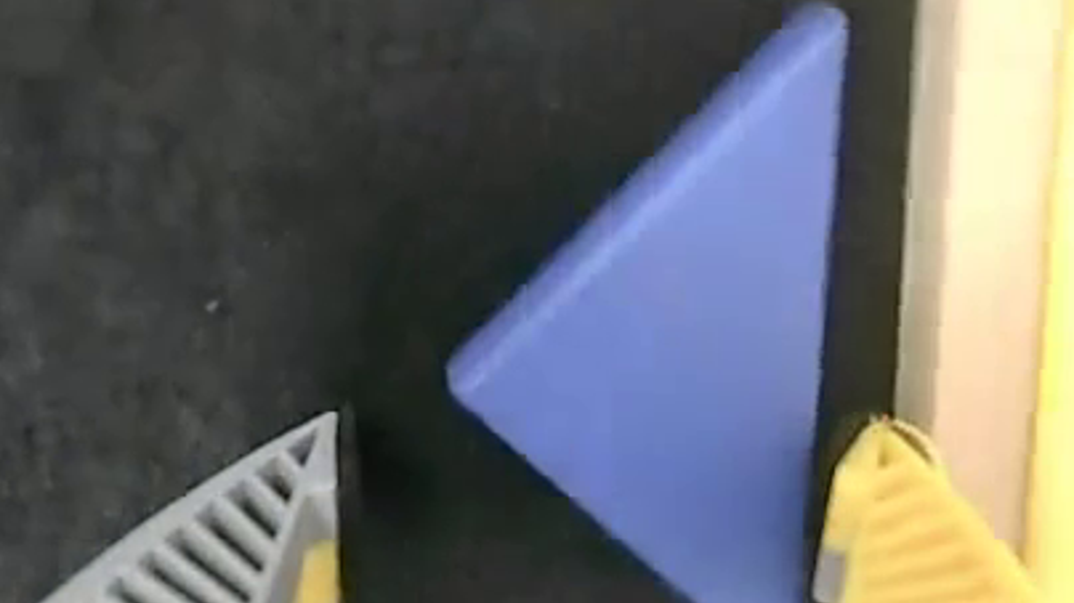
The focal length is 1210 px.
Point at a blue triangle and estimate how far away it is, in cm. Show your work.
Location: (649, 370)
Edges: (493, 319), (820, 343)
Span in the image = √((820 - 493)² + (343 - 319)²) = 328 px
Physical span ≈ 3.0 cm
Distance from the camera = focal length · physical span / span in the image = 1210 · 3.0 / 328 = 11.1 cm
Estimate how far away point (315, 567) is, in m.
0.109
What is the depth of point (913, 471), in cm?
11.2
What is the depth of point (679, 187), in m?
0.106
